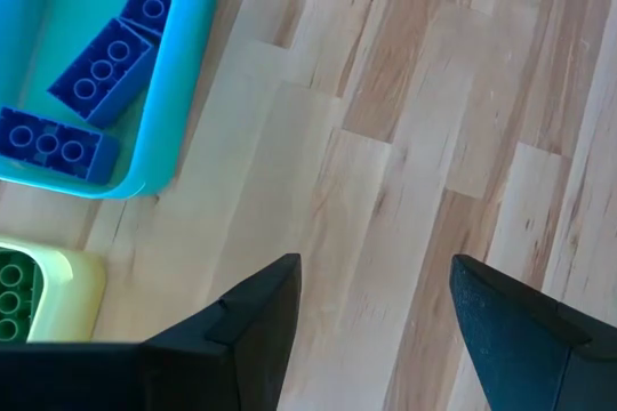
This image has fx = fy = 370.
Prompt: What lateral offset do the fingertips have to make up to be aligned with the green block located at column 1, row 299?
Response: My estimate is 21.7 cm to the left.

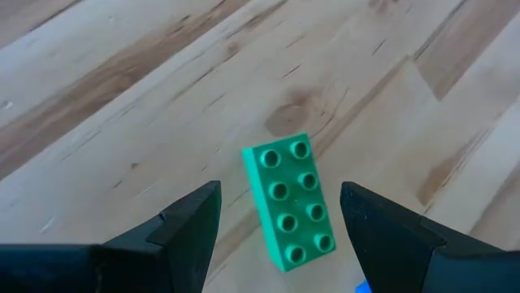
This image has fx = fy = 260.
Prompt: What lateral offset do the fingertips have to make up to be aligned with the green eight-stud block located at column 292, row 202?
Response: My estimate is 0.5 cm to the right.

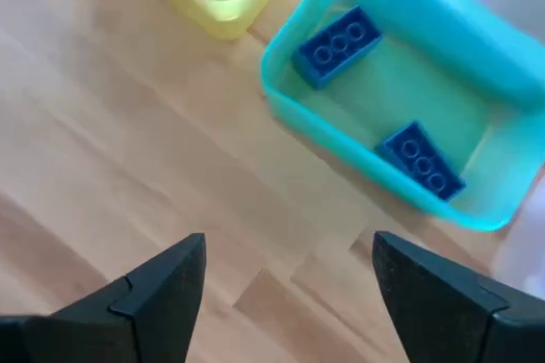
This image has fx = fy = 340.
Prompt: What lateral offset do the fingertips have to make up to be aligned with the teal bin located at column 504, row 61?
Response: My estimate is 16.6 cm to the right.

